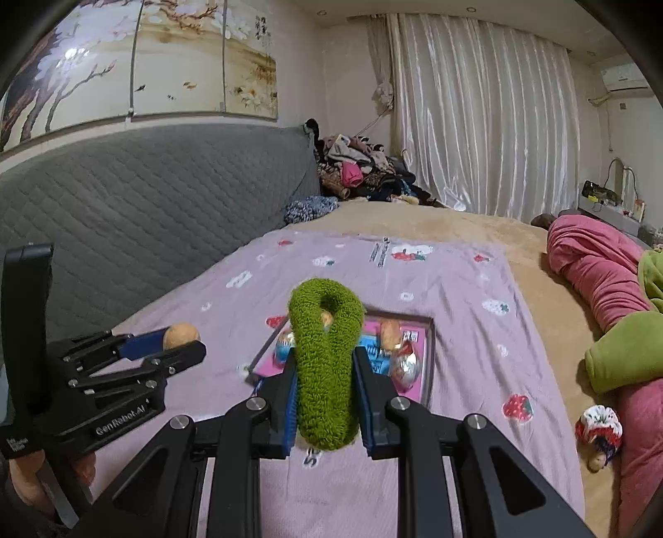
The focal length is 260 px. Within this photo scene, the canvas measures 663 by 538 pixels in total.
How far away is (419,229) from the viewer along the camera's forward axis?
111.3 cm

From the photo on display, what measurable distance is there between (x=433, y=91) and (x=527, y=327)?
2.493m

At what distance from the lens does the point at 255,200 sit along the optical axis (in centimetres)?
115.8

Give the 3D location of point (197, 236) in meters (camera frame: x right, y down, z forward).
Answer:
(-0.498, -0.202, 0.859)

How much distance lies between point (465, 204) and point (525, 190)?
79.9 centimetres

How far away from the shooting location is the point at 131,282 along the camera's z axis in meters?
0.610

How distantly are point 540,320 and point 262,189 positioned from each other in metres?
1.288

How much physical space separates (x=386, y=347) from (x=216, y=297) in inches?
18.92

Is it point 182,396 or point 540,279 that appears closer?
point 182,396

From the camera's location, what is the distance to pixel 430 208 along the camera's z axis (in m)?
1.462

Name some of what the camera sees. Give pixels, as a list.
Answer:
- green hair tie (325,364)

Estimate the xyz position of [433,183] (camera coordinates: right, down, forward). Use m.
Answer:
(1.019, -1.037, 2.190)

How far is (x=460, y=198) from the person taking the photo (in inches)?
84.44

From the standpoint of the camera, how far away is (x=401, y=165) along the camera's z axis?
2.241m

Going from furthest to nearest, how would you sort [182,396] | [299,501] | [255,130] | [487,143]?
[487,143], [255,130], [182,396], [299,501]

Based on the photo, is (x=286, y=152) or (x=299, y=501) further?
(x=286, y=152)

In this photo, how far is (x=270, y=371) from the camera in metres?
0.443

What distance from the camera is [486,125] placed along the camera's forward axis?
177.7cm
